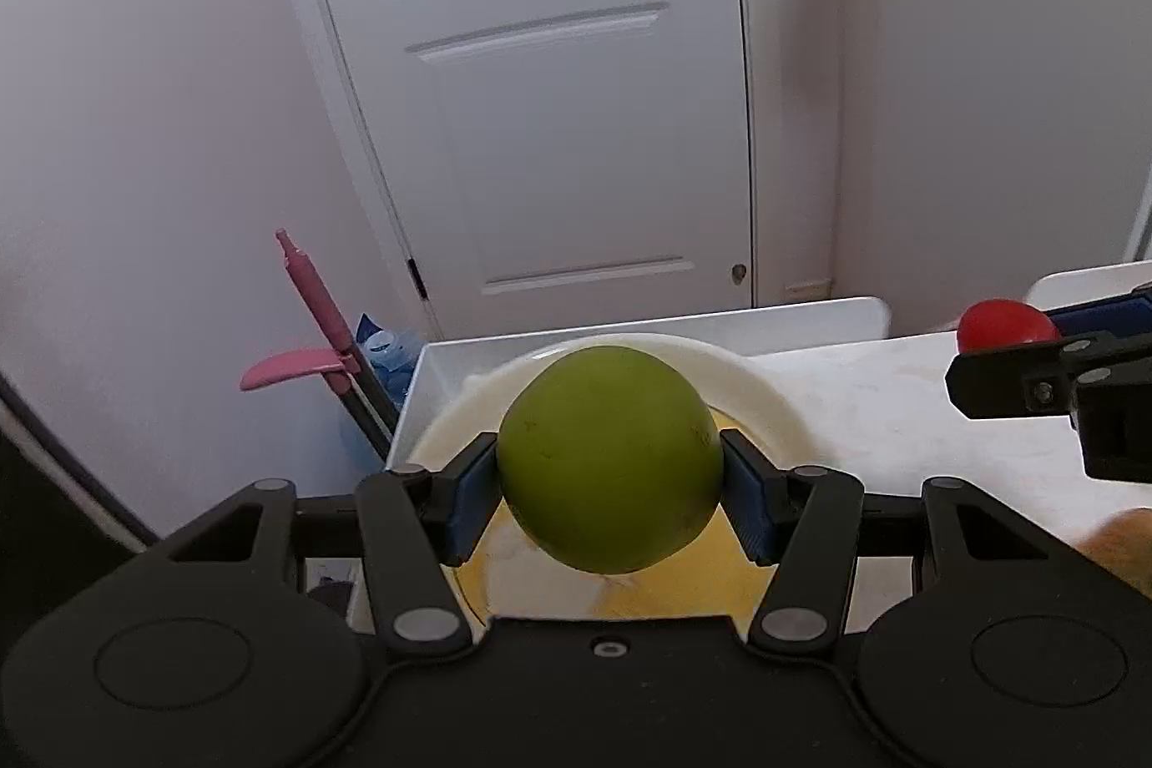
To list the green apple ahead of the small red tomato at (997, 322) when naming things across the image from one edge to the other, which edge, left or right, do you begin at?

left

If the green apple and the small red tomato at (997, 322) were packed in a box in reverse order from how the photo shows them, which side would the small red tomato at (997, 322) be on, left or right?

left

